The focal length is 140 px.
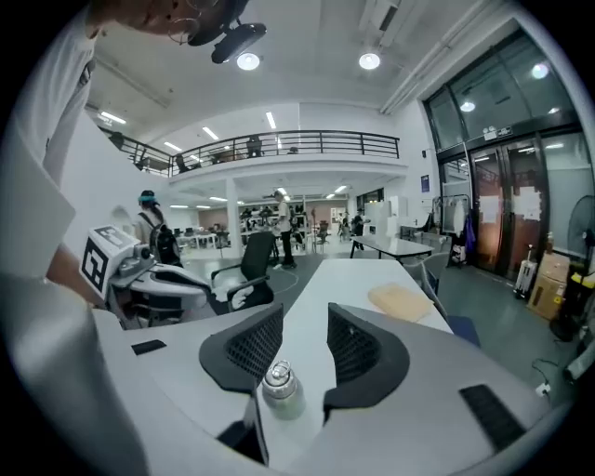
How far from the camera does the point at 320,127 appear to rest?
11.631ft

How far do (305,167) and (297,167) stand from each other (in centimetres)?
20.2

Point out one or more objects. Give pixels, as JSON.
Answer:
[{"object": "lid", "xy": [267, 376]}]

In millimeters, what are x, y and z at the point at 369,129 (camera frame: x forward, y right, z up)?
(3462, 2014, 3223)

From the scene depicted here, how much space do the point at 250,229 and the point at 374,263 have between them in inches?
147.35

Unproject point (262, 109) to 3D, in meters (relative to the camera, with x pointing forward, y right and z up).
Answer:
(3.356, -1.255, 3.860)

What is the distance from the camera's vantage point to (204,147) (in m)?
3.529

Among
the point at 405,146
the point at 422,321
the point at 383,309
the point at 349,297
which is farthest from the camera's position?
the point at 405,146

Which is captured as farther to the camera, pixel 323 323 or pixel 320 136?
pixel 320 136

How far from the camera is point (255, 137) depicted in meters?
3.600

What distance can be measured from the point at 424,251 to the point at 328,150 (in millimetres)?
3589

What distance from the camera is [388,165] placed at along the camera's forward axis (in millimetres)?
3502

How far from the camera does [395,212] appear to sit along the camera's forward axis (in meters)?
3.716

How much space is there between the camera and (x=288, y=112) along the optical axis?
3.469m

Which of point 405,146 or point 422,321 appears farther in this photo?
point 405,146

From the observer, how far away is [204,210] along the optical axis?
4342 millimetres

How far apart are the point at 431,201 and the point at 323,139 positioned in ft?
10.893

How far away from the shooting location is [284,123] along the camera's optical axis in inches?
141.18
